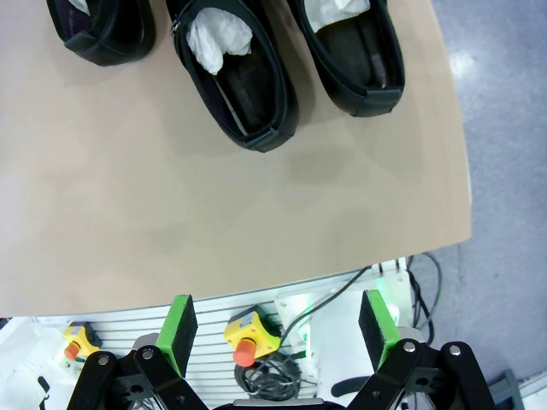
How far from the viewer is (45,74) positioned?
0.986ft

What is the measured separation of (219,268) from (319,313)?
22.4 centimetres

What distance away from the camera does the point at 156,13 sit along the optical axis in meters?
0.267

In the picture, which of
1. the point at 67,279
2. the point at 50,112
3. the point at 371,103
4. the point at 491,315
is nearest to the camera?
the point at 371,103

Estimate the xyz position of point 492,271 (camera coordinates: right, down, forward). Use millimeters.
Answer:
(1093, 297, 1261)

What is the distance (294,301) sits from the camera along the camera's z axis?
1.756ft

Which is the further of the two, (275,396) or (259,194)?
(275,396)

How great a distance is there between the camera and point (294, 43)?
270mm

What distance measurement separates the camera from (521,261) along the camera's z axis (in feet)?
4.016

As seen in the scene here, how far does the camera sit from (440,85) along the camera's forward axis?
0.267 metres

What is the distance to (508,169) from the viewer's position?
1.071 meters

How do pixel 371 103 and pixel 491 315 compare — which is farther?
pixel 491 315

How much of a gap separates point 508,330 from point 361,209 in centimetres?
184.8

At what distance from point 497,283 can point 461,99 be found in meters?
0.955

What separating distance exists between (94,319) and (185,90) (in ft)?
2.116

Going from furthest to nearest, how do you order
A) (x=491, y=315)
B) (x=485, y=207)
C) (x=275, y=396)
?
(x=491, y=315) > (x=485, y=207) > (x=275, y=396)

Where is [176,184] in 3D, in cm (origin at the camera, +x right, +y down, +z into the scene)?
(-11.1, -3.1, 34.2)

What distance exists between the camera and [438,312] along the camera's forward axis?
138.3cm

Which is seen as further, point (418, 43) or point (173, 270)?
point (173, 270)

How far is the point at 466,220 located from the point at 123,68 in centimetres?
43.1

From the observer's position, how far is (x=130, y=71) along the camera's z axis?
294 mm

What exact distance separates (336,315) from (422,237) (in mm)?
218

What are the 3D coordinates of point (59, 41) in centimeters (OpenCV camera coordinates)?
(-27.2, -21.6, 28.3)
